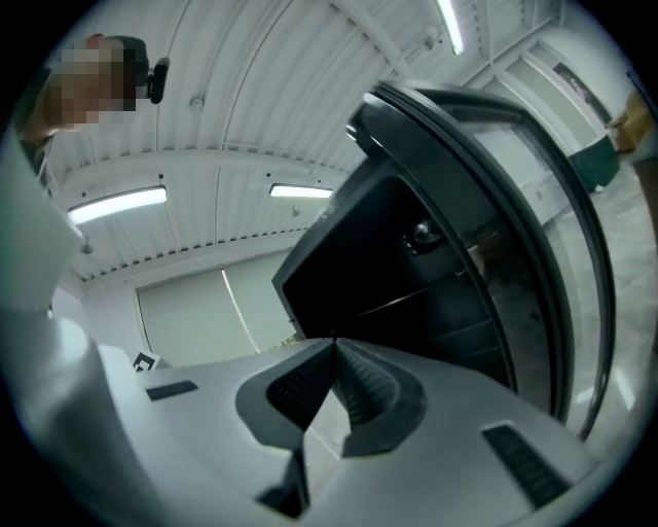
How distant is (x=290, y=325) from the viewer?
9.673 ft

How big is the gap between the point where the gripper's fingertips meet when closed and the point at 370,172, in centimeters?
15.5

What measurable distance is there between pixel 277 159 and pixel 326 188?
3.141 ft

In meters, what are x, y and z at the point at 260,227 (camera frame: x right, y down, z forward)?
(-1.547, -0.690, 2.948)

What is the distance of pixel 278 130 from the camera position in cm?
141.3

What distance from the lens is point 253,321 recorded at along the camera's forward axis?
2.559 meters

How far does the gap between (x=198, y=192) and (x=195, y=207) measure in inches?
10.06

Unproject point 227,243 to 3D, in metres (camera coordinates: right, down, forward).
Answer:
(-2.168, -0.364, 2.714)

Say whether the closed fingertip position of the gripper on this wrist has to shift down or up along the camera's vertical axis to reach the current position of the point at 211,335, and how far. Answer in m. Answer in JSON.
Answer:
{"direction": "down", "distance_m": 1.174}

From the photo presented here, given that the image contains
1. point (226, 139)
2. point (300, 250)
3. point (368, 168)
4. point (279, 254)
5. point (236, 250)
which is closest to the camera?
point (368, 168)

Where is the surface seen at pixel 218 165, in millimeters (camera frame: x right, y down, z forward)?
(-1243, -1019, 1242)

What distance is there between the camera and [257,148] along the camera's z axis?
58.63 inches

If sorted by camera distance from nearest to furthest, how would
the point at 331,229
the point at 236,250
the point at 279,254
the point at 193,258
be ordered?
the point at 331,229
the point at 193,258
the point at 236,250
the point at 279,254

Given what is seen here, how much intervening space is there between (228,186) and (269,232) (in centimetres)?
159.7

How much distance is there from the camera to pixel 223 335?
7.054ft

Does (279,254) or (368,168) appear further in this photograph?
(279,254)

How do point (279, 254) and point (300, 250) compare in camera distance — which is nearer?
point (300, 250)

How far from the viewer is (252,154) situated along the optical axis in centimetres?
148.6

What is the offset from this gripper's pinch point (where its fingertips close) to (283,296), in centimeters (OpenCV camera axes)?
(-10.8, 2.4, 21.5)

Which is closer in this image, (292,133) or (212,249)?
(292,133)

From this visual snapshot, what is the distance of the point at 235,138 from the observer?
122.4cm

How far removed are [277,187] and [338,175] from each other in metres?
1.257

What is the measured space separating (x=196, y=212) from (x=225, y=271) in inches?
51.81

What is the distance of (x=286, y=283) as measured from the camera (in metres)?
0.306

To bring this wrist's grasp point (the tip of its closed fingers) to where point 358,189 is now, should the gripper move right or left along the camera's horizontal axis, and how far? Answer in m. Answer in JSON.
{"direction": "right", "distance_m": 0.031}

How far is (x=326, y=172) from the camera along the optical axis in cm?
234.0

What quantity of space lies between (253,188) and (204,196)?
0.702 metres
